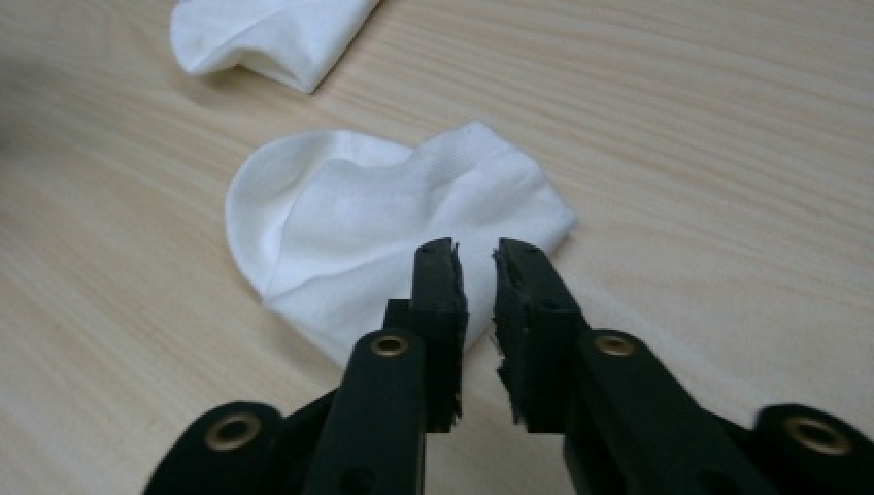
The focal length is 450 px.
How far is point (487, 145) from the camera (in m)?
0.134
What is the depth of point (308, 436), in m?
0.061
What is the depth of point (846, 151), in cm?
16.1
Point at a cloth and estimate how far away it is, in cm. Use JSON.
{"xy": [345, 199], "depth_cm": 13.1}
